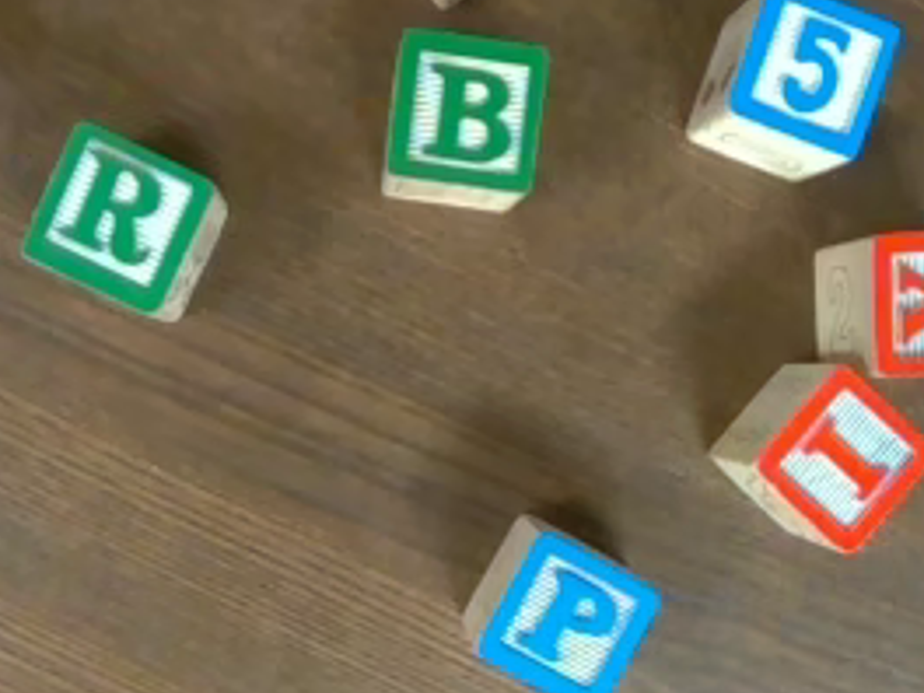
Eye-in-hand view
[request] If this photo were printed on thin paper and viewed from the front, which side would the wooden-sided block at pixel [131, 218] be on, left or right?
[reply] left
[request] Suppose each object is pasted where the other one was. Is the green-faced block at pixel [470, 78] now to the right or left of the wooden-sided block at pixel [131, 218]?
[reply] left
